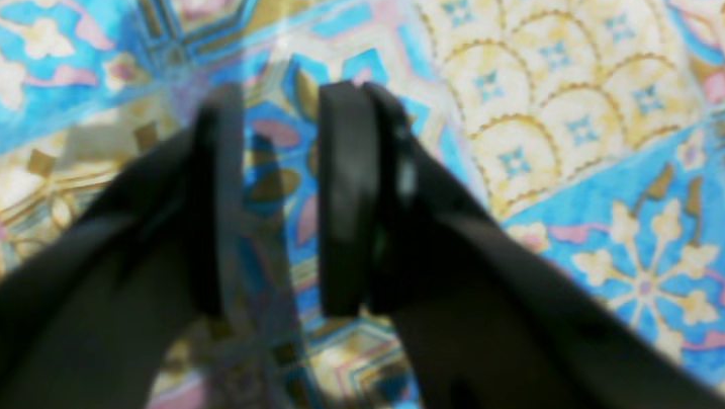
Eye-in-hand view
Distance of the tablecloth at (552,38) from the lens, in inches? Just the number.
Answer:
8.0
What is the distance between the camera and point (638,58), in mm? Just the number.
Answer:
211
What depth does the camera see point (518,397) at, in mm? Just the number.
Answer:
69
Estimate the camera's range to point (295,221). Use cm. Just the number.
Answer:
18.3
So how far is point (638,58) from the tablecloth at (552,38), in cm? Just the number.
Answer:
3.5
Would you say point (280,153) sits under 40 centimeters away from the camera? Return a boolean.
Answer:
True
